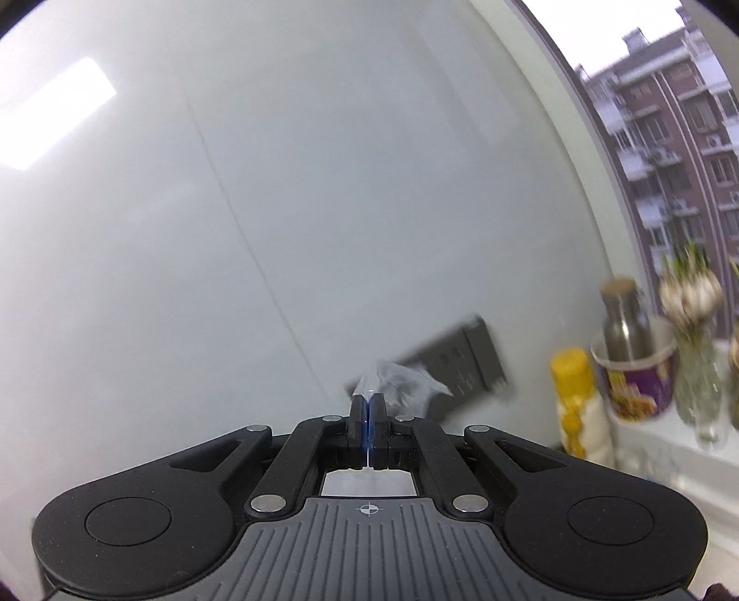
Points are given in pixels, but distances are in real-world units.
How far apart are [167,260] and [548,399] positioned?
50.1 centimetres

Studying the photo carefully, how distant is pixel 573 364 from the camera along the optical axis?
13.84 inches

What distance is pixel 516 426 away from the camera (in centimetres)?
41.5

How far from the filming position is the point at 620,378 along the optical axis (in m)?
0.356

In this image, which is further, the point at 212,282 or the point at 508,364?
the point at 508,364

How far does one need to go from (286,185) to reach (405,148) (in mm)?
143

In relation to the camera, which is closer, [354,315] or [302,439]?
[302,439]

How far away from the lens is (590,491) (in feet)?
0.172

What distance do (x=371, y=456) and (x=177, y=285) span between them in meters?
0.312

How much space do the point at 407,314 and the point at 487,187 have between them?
18.8cm

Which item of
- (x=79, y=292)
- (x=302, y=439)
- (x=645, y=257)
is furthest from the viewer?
(x=645, y=257)

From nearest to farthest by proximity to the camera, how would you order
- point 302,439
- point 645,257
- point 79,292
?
point 302,439 < point 79,292 < point 645,257

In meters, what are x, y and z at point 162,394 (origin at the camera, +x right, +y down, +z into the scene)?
(-0.227, 0.083, 0.320)

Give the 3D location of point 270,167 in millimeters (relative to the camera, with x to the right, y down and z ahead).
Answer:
(-107, -161, 333)

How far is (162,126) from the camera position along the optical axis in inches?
11.72

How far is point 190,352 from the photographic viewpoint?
0.326m

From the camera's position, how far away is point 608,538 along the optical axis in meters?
0.039

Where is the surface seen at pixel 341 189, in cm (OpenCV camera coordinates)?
(-3.2, -13.8, 35.2)

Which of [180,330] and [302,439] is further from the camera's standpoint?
[180,330]

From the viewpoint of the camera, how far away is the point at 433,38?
0.363 meters

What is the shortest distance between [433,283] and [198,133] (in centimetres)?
31.8

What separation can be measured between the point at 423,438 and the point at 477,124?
0.428m

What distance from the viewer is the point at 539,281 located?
409mm
